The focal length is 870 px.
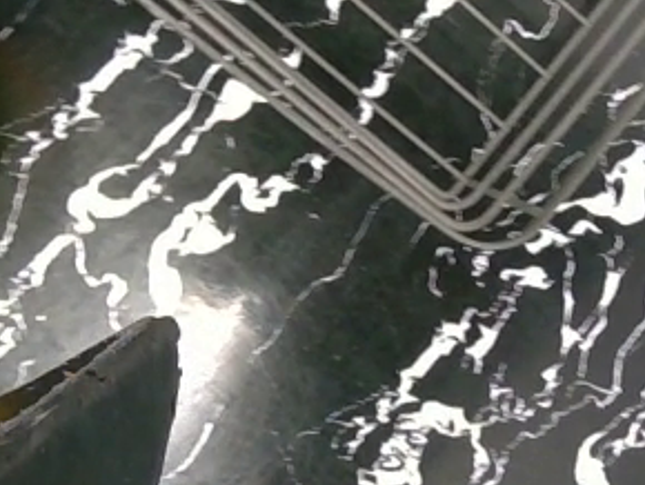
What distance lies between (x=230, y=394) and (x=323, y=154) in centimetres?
11.6

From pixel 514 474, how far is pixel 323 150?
0.178 metres

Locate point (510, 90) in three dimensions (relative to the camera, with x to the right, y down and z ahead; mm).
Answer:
(88, -71, 400)

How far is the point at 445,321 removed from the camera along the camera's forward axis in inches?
15.87

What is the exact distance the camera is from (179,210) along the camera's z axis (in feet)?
1.292

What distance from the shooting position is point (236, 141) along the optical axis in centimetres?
39.4

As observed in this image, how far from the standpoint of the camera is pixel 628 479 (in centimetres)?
41.2

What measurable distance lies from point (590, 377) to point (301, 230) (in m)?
0.155

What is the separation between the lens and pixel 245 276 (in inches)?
15.63

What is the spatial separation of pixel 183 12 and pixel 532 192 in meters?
0.177

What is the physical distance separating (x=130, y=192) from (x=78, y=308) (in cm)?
5.5

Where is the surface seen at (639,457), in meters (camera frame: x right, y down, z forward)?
(0.155, 0.105, 0.412)

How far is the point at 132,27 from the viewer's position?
389 mm

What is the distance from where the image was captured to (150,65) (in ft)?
1.280

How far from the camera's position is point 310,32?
393 mm

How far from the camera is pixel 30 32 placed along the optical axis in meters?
0.387

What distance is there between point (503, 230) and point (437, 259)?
3.5 cm

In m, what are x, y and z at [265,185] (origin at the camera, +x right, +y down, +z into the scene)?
(-0.024, -0.025, 0.395)
